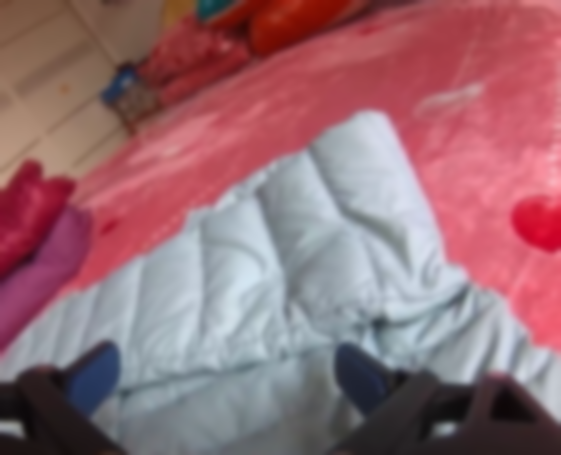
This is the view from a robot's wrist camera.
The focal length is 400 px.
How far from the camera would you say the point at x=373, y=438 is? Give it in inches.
Approximately 2.6 in
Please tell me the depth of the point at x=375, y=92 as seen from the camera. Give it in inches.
Approximately 21.0 in
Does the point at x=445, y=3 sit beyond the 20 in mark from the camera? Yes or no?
Yes
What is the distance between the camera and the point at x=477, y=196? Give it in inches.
Approximately 9.3 in
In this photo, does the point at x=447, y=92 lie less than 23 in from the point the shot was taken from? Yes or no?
Yes
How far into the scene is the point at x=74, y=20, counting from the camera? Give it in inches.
Approximately 92.7 in
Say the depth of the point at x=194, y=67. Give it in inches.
Approximately 57.7 in
